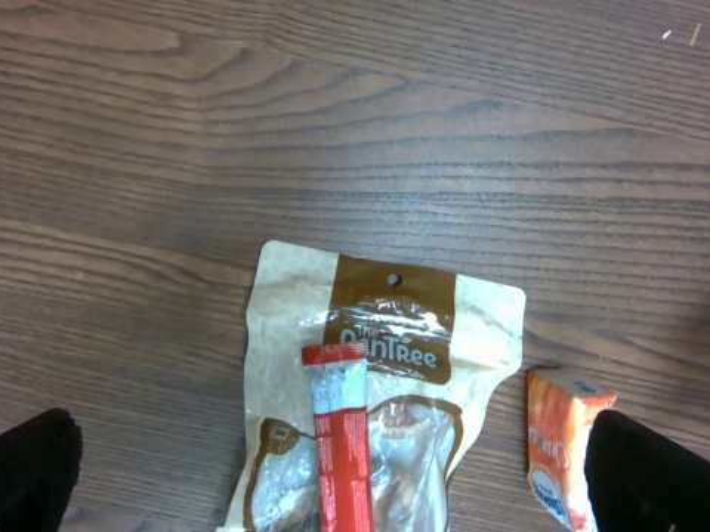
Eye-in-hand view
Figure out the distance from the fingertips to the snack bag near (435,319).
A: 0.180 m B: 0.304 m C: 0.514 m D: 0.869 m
A
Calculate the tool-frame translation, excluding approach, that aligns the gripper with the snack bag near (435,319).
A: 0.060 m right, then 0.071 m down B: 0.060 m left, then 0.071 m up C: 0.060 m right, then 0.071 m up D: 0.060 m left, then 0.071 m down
A
